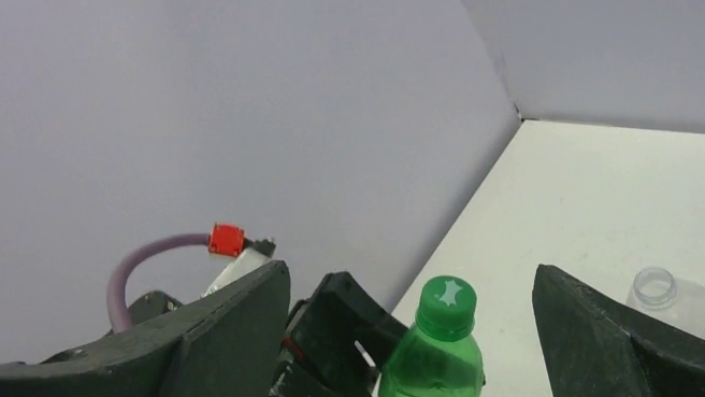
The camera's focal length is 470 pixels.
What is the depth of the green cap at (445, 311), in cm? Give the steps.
Real size ≈ 3.4 cm
Opposite edges: (442, 340), (450, 275)
Size in pixels = √((450 - 442)² + (340 - 275)²) = 65 px
Distance from the camera = focal length × real size / size in pixels = 470 × 3.4 / 65 = 24.6 cm
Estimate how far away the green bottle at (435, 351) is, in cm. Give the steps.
Real size ≈ 5.1 cm
Opposite edges: (403, 338), (482, 370)
Size in pixels = √((482 - 403)² + (370 - 338)²) = 85 px
Distance from the camera = focal length × real size / size in pixels = 470 × 5.1 / 85 = 28.2 cm
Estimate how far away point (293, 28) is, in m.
0.67
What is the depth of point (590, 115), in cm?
91.6
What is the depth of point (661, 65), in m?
0.73
